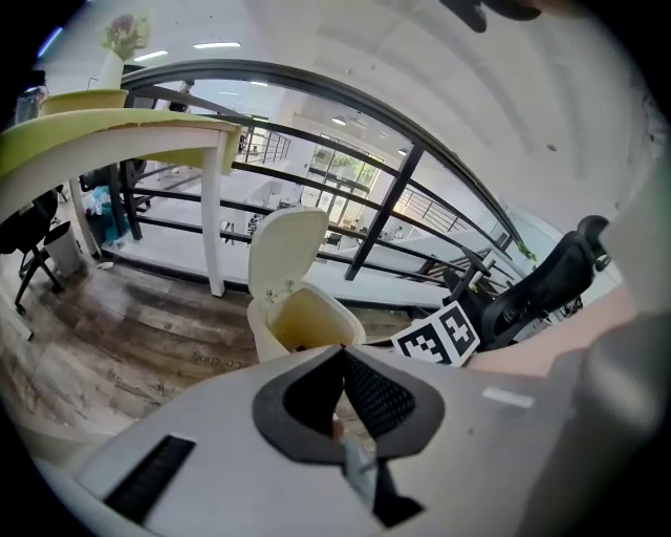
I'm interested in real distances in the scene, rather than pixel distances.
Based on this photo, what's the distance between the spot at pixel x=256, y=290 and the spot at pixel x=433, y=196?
About 910 millimetres.
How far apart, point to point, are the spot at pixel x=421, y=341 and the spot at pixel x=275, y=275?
About 309 millimetres.
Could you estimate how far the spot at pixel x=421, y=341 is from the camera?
About 160 millimetres.
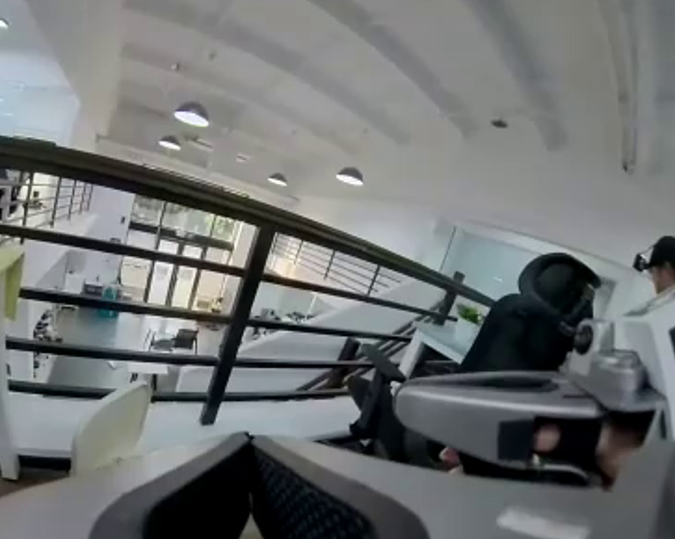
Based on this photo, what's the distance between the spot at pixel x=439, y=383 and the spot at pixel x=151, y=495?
About 159 millimetres.
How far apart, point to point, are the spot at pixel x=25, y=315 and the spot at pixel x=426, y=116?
About 6438 millimetres.
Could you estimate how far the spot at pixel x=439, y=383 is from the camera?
About 165 millimetres.
